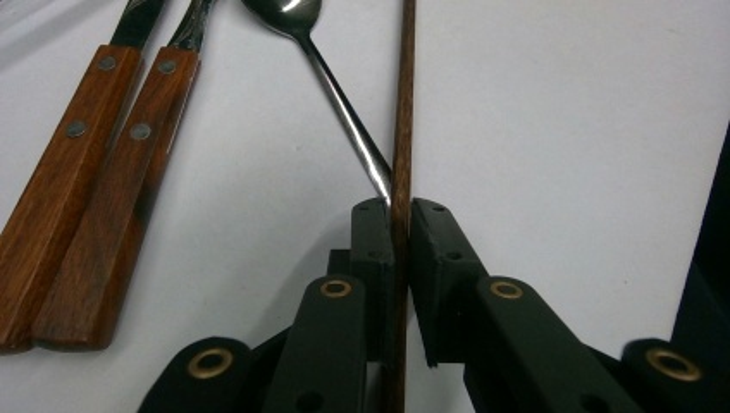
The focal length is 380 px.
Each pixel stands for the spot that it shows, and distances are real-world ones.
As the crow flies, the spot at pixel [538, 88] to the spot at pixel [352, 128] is 7.6 cm.
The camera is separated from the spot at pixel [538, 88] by 14.5 cm.
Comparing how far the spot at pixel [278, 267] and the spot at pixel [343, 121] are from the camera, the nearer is the spot at pixel [278, 267].
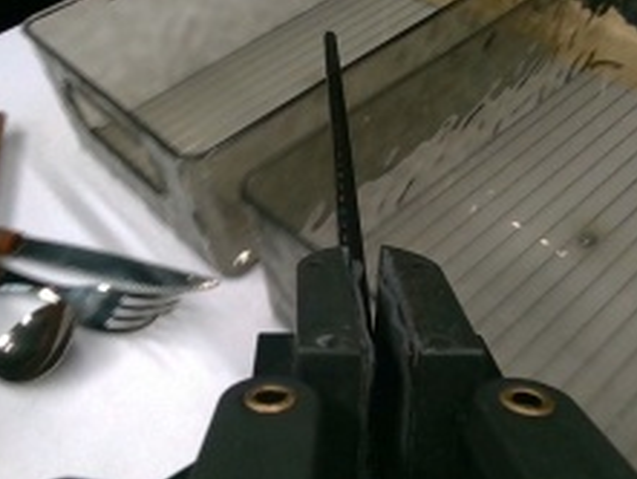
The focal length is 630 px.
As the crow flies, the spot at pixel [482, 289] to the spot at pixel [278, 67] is 20.0 cm.
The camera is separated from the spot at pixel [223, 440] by 6.1 cm.
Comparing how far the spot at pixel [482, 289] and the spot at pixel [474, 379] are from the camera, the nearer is the spot at pixel [474, 379].
